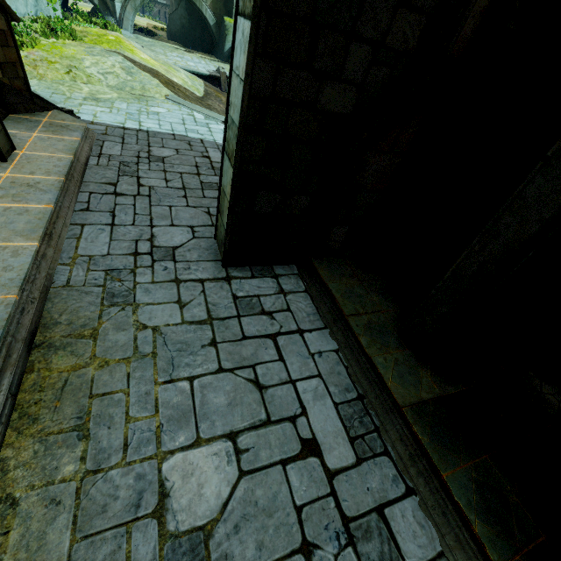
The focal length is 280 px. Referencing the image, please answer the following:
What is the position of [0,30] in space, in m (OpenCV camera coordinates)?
(-6.57, -5.87, 6.58)

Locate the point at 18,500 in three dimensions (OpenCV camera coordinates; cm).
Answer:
(-236, 198, 253)

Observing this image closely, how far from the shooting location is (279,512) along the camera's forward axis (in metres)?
2.90

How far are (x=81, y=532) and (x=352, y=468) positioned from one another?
2775 mm

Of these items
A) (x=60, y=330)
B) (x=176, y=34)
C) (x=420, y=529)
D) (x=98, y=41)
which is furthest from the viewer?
(x=176, y=34)

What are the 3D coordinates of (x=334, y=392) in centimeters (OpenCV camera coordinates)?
(78, 161, 404)

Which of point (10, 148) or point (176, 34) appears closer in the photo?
point (10, 148)

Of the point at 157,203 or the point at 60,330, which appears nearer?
the point at 60,330

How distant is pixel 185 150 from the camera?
9062mm

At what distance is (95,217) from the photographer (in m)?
5.63

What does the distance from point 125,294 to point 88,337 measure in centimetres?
88

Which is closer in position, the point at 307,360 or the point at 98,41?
the point at 307,360

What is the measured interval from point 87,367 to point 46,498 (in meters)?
1.32

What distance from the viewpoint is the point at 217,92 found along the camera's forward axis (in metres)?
19.0

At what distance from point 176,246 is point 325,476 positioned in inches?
179

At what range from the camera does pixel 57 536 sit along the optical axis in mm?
2438

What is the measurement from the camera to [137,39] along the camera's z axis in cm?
2367

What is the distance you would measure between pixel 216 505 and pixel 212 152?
9.53 meters

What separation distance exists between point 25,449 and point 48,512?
2.19 feet

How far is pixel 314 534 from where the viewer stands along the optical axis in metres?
2.84

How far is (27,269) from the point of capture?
4012mm

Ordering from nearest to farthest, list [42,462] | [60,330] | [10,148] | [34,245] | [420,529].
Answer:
[42,462], [420,529], [60,330], [34,245], [10,148]

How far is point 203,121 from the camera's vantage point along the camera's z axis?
11695 mm
